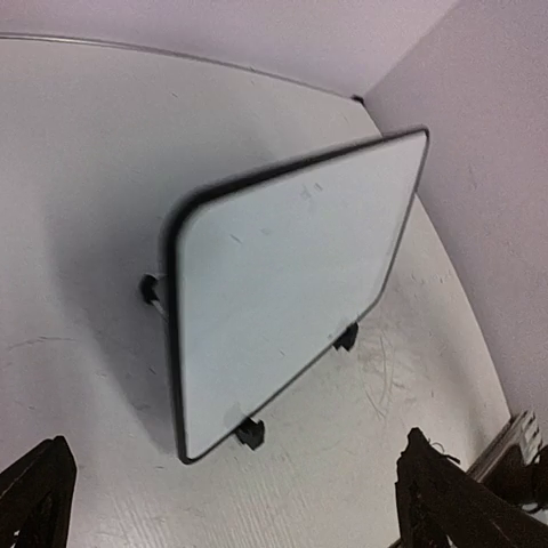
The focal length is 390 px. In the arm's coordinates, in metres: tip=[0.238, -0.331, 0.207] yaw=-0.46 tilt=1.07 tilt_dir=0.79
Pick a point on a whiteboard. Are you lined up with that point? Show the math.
Whiteboard: pixel (281, 251)
Going straight down, the gripper lands at: (95, 464)
Error right in the image ≈ 0.055 m
Error up in the image ≈ 0.113 m
Image right, in the arm's axes = (cos(yaw), sin(yaw)) = (cos(-0.46), sin(-0.46)) = (0.896, -0.444)
Image up, in the arm's axes = (-sin(yaw), cos(yaw)) = (0.444, 0.896)
Move = error right × image right + error up × image up = 0.055 × (0.896, -0.444) + 0.113 × (0.444, 0.896) = (0.099, 0.077) m
New position = tip + move = (0.238, -0.331) + (0.099, 0.077) = (0.337, -0.254) m
Length of the move = √(0.099² + 0.077²) = 0.125 m
Lined up (within 0.02 m)? 0.125 ≥ 0.02, so no
